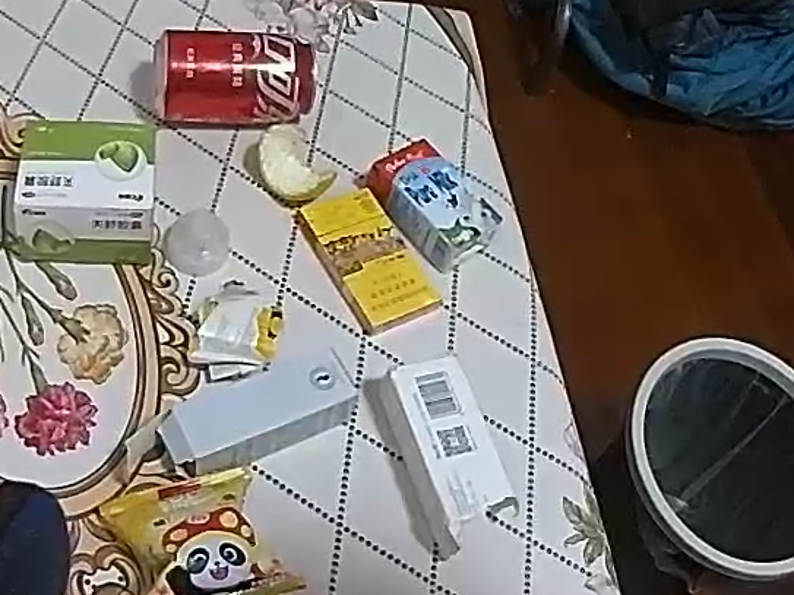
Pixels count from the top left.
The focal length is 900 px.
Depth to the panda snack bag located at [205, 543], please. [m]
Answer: About 0.405m from the camera.
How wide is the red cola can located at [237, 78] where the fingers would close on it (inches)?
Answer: About 2.7in.
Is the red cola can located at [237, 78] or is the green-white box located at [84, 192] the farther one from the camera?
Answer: The red cola can is further.
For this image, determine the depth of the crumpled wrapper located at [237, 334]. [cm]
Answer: Close to 51.9cm.
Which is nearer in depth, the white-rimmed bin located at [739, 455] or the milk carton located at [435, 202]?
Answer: The milk carton is closer to the camera.
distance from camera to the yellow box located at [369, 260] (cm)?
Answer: The camera is 57.9cm from the yellow box located at [369, 260].
